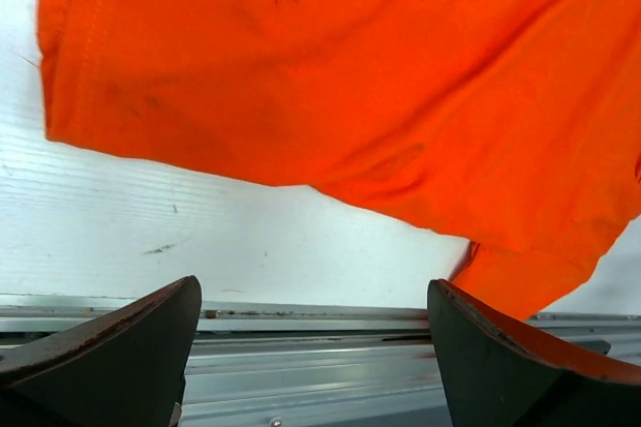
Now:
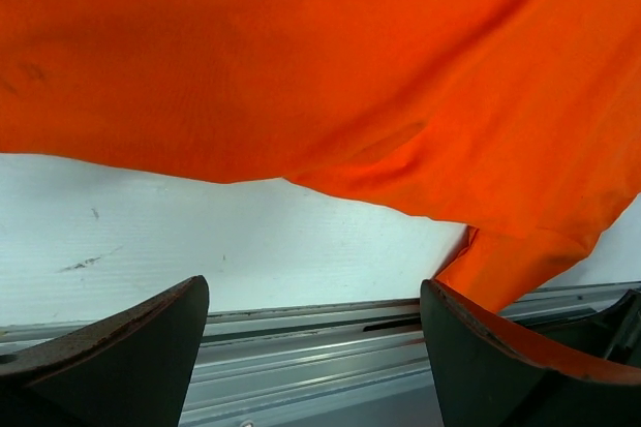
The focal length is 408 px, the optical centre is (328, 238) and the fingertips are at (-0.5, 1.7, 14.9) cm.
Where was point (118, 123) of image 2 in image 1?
[201, 138]
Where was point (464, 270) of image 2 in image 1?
[469, 282]
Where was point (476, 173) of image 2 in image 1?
[471, 192]
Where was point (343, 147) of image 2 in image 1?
[360, 163]
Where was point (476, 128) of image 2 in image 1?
[468, 154]
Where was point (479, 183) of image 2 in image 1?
[475, 201]
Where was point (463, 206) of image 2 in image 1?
[463, 221]
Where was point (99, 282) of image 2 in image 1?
[170, 266]
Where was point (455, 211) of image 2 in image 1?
[456, 225]
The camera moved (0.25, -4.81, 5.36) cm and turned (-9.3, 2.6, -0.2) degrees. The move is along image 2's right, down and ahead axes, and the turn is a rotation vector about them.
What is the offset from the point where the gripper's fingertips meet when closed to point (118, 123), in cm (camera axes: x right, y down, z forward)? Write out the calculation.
Same point in image 1: (201, 138)
Lens distortion: small
With the camera's turn undone = (201, 138) rotated by (9.3, -2.6, 0.2) degrees = (173, 61)
Disparity in y = 61 - 123 = -62 px
Pixels from centre = 61 - 238 = -177 px
Depth = (focal length * move down - pixels from centre * move ahead) / disparity = (408 * (-4.81) - (-177) * 5.36) / (-62) = (-1962.48 - (-948.72)) / (-62) = -1013.76 / (-62) = 16.4 cm
Right of the camera = (x - centre x) * depth / focal length = (118 - 328) * 16.4 / 408 = -8.4 cm
Down from the camera = (y - centre y) * depth / focal length = (123 - 238) * 16.4 / 408 = -4.6 cm
From the fingertips = (right, down, depth) - fingertips = (-8.4, -4.6, 16.4) - (-0.5, 1.7, 14.9) = (-7.9, -6.3, 1.5) cm
Between the fingers? no
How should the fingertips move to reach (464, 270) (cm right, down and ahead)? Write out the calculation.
Same point in image 1: (469, 282)
Lens distortion: small
With the camera's turn undone = (469, 282) rotated by (9.3, -2.6, 0.2) degrees = (448, 216)
Disparity in y = 216 - 270 = -54 px
Pixels from centre = 216 - 238 = -22 px
Depth = (focal length * move down - pixels from centre * move ahead) / disparity = (408 * (-4.81) - (-22) * 5.36) / (-54) = (-1962.48 - (-117.92)) / (-54) = -1844.56 / (-54) = 34.2 cm
Right of the camera = (x - centre x) * depth / focal length = (464 - 328) * 34.2 / 408 = 11.4 cm
Down from the camera = (y - centre y) * depth / focal length = (270 - 238) * 34.2 / 408 = 2.7 cm
From the fingertips = (right, down, depth) - fingertips = (11.4, 2.7, 34.2) - (-0.5, 1.7, 14.9) = (11.9, 1.0, 19.3) cm
Between the fingers? no
